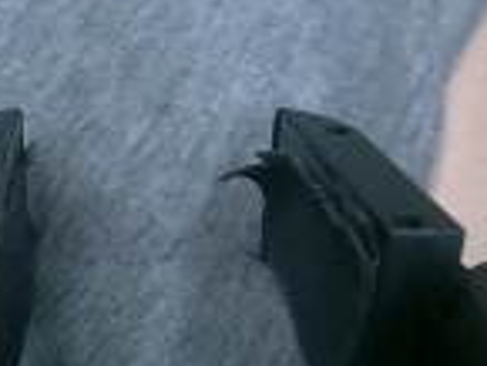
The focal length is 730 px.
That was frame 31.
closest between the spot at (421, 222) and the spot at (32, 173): the spot at (421, 222)
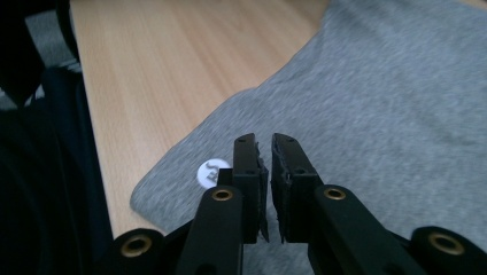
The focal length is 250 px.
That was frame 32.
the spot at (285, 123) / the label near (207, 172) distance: 0.056 m
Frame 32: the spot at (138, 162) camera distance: 0.144 m
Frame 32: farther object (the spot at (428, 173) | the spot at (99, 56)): the spot at (99, 56)
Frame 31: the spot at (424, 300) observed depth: 0.078 m
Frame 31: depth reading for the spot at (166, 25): 0.114 m
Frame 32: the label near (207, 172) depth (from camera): 0.139 m
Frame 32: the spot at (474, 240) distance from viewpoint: 0.112 m
